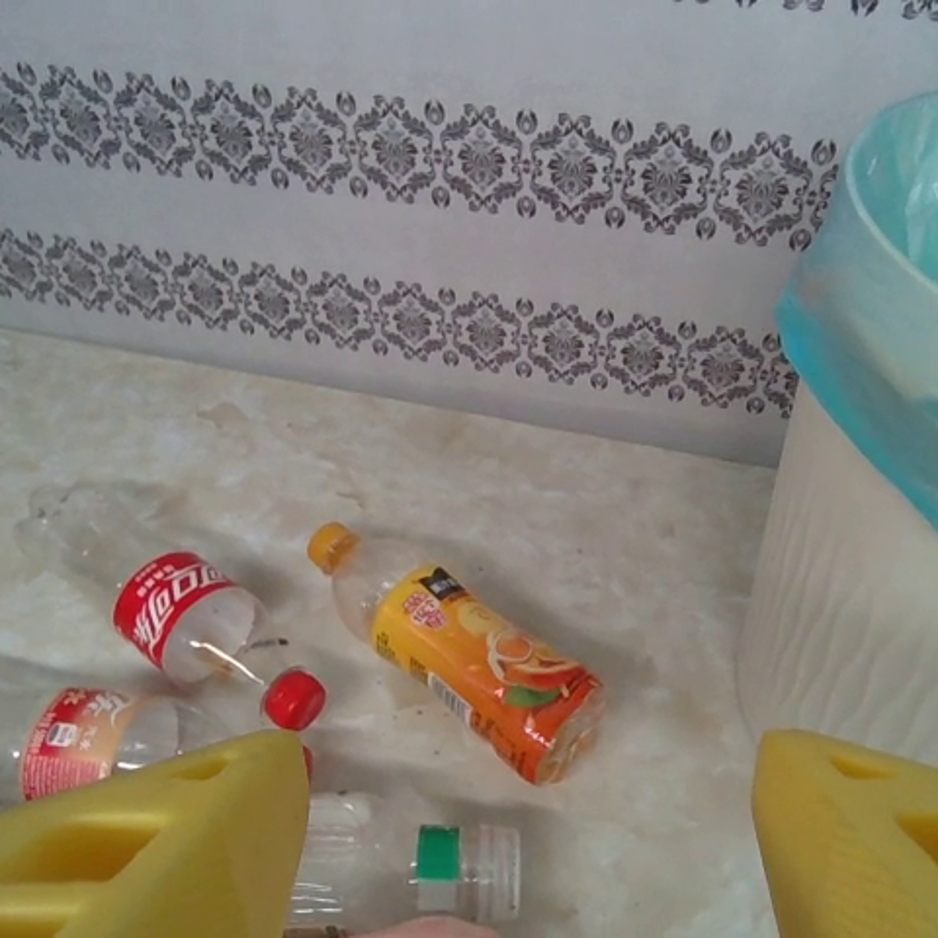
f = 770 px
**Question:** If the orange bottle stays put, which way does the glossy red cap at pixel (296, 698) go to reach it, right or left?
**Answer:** Right.

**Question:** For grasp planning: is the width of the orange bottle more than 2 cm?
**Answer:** Yes.

